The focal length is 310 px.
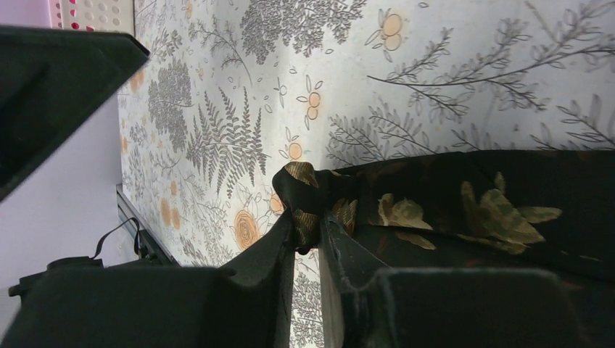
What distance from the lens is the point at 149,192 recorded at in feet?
1.557

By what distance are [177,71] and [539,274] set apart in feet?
1.230

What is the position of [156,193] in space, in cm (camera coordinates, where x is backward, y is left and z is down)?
(-44.9, 22.2, 2.3)

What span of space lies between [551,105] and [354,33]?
9.6cm

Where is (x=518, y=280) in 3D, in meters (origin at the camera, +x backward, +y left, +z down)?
(-0.033, -0.022, 0.011)

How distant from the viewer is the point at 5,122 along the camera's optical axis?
12.5cm

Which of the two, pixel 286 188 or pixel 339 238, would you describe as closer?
pixel 339 238

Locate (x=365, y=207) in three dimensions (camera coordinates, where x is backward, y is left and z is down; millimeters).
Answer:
(-152, -27, 15)

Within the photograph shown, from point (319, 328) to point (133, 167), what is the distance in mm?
460

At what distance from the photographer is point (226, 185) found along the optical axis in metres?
0.283

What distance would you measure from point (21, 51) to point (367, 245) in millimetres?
162

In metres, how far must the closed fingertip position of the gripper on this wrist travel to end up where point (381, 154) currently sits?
0.048

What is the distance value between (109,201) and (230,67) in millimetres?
558

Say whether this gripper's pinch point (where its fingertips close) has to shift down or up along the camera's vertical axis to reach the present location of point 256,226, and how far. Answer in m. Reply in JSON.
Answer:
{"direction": "down", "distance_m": 0.021}

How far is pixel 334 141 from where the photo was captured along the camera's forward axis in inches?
7.06

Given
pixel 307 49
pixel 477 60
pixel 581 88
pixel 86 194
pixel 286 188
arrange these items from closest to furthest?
pixel 581 88 → pixel 477 60 → pixel 286 188 → pixel 307 49 → pixel 86 194

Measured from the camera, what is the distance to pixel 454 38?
4.92 inches

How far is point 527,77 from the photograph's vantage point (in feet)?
0.355

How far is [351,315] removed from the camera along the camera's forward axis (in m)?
0.049

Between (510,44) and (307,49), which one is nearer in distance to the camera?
(510,44)

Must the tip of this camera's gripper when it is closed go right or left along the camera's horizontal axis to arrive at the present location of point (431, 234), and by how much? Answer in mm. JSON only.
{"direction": "right", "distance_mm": 52}

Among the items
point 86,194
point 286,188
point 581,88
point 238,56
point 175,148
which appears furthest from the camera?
point 86,194

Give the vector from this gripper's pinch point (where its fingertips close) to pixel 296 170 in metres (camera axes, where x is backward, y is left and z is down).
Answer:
(-0.001, 0.006, -0.022)

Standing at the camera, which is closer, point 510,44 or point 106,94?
point 510,44

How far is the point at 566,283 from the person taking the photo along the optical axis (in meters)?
0.099

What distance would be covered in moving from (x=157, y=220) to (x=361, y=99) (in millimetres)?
403

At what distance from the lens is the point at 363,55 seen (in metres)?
0.158
